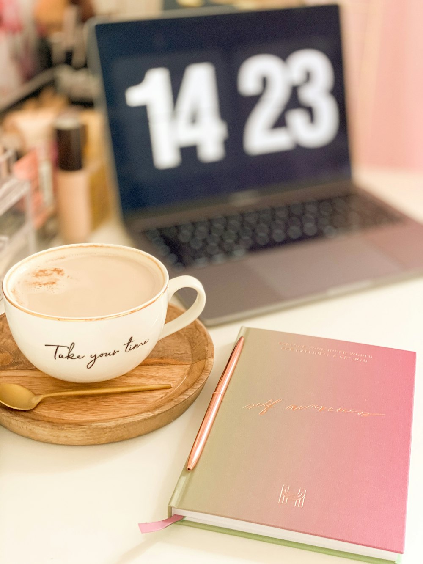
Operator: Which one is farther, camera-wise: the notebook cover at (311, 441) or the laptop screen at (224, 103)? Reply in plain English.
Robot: That's the laptop screen.
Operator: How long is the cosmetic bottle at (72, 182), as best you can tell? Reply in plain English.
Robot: I'd put the cosmetic bottle at (72, 182) at 12.0 centimetres.
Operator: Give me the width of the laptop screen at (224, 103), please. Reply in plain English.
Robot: I'd estimate 24.4 centimetres.
